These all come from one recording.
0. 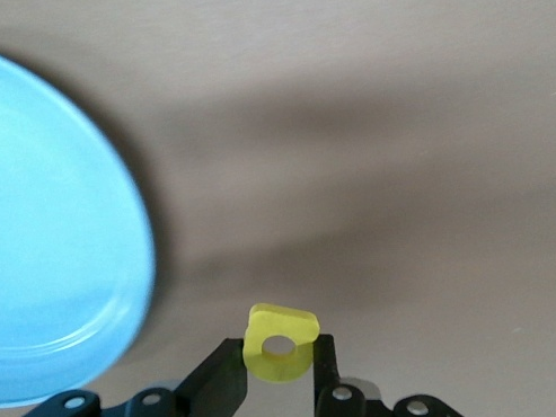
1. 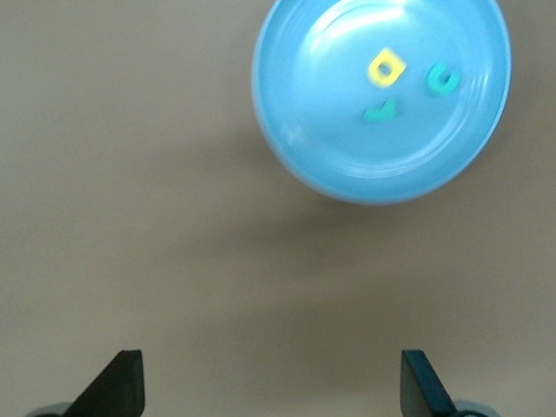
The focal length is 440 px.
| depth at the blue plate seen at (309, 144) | 14.3 in. |
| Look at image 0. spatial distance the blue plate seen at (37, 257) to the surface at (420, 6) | 9.3 in. |
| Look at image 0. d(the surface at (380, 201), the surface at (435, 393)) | 5.4 in. |
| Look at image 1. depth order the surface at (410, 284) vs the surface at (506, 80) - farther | The surface at (410, 284). |
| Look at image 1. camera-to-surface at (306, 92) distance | 13.9 in. |
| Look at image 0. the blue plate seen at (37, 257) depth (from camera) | 9.7 in. |
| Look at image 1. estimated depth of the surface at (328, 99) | 14.0 in. |
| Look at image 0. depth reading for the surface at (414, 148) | 8.8 in. |
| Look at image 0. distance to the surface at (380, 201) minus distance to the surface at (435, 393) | -1.7 in. |
